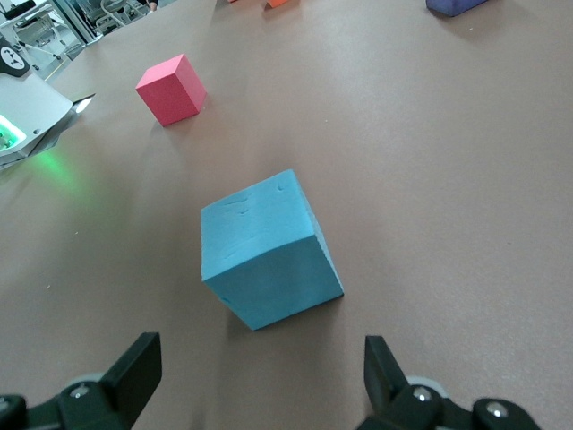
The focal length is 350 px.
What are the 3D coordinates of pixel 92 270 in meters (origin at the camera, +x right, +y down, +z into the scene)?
(-0.180, 0.049, 0.316)

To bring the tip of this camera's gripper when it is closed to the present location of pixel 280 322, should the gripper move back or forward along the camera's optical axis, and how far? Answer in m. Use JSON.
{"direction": "forward", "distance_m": 0.050}

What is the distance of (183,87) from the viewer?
435 millimetres

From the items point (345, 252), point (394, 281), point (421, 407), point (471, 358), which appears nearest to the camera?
point (421, 407)

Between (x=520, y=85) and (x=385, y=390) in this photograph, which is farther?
(x=520, y=85)

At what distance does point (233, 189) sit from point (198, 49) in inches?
18.32

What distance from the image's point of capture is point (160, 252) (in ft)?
0.982

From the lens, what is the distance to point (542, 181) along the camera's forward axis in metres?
0.213

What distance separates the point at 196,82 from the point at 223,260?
0.374 metres

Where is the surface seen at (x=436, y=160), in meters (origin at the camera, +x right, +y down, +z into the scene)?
(0.110, -0.041, 0.256)

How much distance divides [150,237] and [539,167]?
30.8 centimetres

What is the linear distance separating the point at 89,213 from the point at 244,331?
0.892 feet

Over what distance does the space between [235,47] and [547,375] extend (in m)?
0.604

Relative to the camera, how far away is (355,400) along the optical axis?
0.557ft

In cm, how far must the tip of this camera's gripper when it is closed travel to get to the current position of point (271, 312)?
4.3

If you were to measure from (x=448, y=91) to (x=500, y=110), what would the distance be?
5.3 centimetres

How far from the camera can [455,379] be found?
0.161 metres

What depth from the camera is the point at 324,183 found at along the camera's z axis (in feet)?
0.929

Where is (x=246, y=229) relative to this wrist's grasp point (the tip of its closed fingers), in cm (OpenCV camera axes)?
(-1.2, -5.2, 2.6)

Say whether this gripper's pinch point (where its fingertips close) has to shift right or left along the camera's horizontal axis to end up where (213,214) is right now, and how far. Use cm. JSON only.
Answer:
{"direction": "left", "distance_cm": 3.4}

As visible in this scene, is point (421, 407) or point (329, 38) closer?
point (421, 407)

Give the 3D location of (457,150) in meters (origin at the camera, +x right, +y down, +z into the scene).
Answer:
(0.125, -0.049, 0.256)

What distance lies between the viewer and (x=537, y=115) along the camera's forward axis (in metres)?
0.251

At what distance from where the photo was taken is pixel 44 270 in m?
0.345

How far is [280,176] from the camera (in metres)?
0.210

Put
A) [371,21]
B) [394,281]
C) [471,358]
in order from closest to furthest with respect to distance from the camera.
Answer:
[471,358], [394,281], [371,21]
